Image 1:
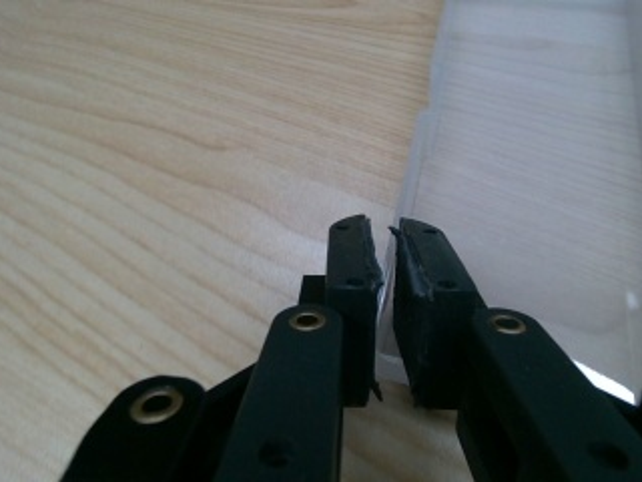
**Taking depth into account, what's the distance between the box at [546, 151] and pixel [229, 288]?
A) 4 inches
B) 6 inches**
A

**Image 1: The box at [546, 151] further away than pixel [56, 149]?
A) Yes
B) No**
B

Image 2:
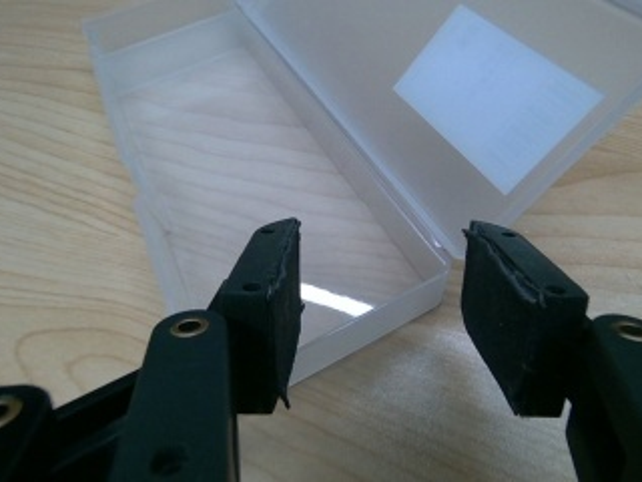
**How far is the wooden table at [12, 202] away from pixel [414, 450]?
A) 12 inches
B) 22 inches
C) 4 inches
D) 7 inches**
D

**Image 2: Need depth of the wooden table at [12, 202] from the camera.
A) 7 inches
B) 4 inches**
A

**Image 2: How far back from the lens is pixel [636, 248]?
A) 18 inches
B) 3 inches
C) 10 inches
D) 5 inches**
D

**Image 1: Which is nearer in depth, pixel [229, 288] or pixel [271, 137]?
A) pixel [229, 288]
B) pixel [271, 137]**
A

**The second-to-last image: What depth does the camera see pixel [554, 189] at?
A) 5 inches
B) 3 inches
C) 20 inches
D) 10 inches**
A

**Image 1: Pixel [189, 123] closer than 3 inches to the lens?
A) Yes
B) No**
B

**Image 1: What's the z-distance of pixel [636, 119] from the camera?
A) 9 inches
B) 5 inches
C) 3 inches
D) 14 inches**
B

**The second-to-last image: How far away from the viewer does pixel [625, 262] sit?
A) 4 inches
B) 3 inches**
A

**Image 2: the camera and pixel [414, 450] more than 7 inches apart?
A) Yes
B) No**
B

